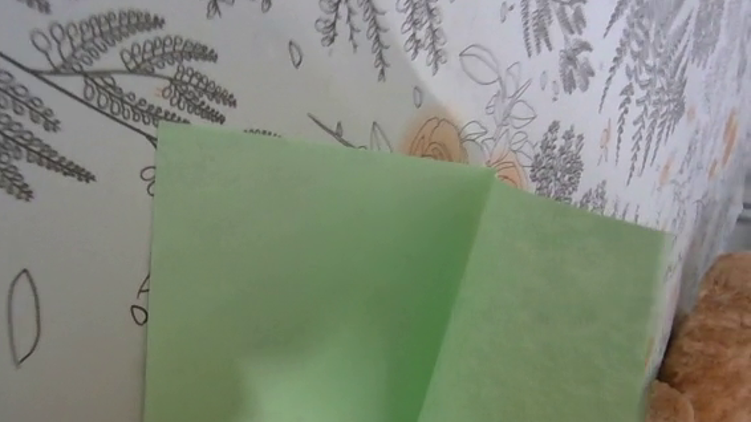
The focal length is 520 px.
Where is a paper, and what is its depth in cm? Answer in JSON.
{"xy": [331, 279], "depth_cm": 10.9}
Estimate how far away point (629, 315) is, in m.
0.074
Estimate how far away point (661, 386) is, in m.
0.475
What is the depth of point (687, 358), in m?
0.481
